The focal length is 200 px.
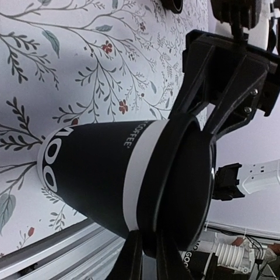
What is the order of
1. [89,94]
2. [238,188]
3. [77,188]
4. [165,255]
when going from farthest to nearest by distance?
[238,188] > [89,94] > [77,188] > [165,255]

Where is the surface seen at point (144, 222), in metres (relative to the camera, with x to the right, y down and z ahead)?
(0.002, 0.036, 0.081)

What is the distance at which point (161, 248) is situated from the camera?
7.4 centimetres

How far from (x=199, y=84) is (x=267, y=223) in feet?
2.37

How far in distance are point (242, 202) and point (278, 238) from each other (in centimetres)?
22.0

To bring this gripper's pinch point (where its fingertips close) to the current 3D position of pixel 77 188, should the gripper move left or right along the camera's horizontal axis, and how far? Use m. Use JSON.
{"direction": "left", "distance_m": 0.040}

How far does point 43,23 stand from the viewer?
128 mm

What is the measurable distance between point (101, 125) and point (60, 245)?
0.431ft

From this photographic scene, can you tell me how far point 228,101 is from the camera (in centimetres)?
12.6

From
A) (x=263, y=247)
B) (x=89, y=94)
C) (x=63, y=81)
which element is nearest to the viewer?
(x=63, y=81)

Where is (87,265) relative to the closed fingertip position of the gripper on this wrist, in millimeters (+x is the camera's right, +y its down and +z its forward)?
(-69, 99, 106)

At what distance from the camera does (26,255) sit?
13.4cm

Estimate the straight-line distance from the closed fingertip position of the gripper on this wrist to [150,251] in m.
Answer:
0.01

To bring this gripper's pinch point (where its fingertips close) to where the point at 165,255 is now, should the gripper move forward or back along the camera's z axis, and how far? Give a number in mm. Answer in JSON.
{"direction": "back", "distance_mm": 26}

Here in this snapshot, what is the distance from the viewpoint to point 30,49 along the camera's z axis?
0.408ft

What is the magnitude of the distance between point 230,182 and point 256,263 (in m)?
0.48

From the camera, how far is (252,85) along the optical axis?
0.405ft

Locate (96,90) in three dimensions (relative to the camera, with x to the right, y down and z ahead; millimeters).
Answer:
(-44, -50, 194)

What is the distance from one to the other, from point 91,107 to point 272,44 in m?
0.22

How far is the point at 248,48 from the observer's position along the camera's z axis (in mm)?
142

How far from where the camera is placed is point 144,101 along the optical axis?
11.05 inches

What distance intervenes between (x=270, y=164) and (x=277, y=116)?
0.962ft

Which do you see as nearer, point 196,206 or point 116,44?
point 196,206

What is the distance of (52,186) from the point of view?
13.1cm

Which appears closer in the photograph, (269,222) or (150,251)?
(150,251)

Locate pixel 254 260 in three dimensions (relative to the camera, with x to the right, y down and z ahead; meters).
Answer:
(0.443, 0.476, 0.590)

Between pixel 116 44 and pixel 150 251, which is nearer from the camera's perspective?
pixel 150 251
